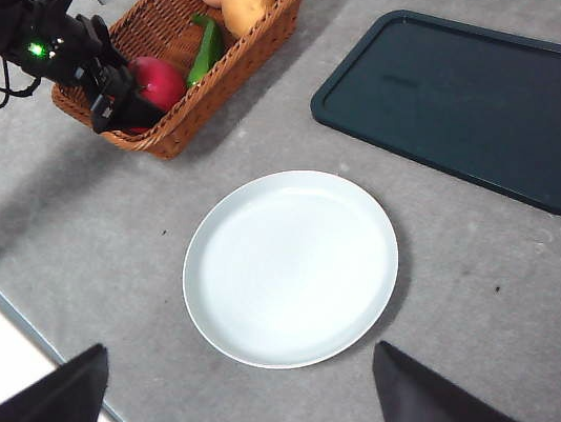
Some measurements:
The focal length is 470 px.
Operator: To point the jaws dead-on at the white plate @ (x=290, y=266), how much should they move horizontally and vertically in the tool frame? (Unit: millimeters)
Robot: Right: 43 mm, then down: 95 mm
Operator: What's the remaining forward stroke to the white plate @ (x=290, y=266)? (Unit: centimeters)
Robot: 27.1 cm
